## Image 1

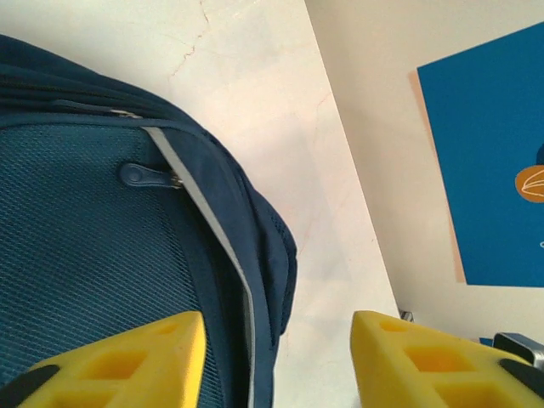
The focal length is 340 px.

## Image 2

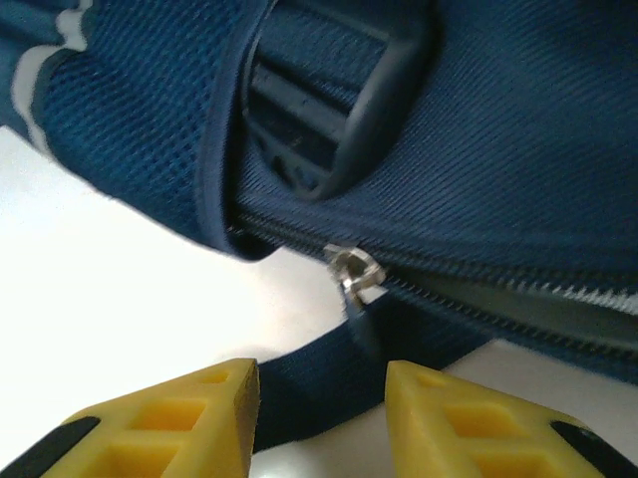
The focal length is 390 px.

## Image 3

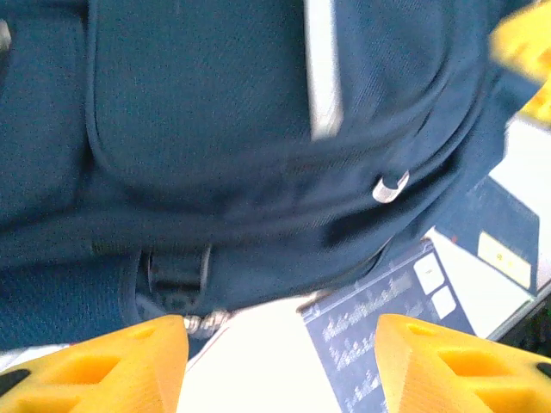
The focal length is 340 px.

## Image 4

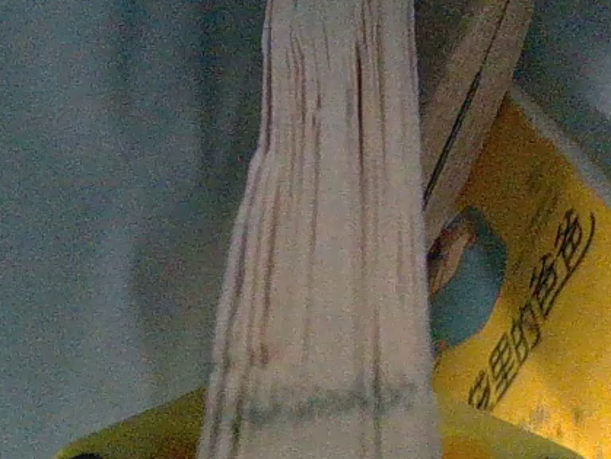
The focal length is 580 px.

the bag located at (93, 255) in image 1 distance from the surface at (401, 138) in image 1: 55.9 centimetres.
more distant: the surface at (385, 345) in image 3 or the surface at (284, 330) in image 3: The surface at (284, 330) in image 3.
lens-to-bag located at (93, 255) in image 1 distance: 18.0 centimetres.
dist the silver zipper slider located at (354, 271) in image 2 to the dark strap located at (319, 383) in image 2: 4.4 centimetres.
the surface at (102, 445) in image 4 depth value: 6.8 centimetres.
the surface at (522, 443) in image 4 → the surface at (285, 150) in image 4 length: 4.4 centimetres.
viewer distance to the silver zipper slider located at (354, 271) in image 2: 7.9 centimetres.
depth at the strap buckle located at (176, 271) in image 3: 13.4 centimetres.
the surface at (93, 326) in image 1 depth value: 17.3 centimetres.
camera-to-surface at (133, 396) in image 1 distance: 5.6 centimetres.
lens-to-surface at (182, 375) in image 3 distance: 9.1 centimetres.
